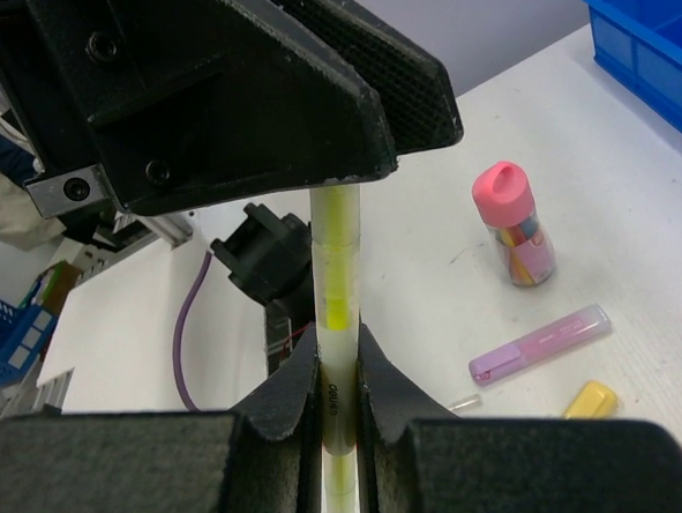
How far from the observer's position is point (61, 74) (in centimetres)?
10.3

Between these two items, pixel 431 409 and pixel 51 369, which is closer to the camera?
pixel 431 409

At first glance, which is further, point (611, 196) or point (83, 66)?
point (611, 196)

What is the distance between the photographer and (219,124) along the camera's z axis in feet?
0.29

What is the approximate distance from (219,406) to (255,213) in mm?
243

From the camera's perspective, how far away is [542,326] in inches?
15.28

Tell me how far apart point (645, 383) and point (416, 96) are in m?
0.35

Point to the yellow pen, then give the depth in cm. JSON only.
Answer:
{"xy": [336, 273], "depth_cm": 9.6}

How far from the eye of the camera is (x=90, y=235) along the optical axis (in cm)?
181.5

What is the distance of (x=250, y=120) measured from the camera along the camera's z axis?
82mm

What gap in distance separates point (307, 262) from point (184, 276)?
0.32 metres

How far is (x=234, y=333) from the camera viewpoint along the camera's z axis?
1.913 ft

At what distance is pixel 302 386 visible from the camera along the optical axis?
90 mm

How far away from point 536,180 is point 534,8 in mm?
280

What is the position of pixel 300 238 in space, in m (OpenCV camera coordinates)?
(-0.040, -0.018, 0.449)

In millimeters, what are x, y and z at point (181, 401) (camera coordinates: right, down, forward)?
(-198, 180, 560)

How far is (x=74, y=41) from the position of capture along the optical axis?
102 mm

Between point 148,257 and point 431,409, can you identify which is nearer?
point 431,409
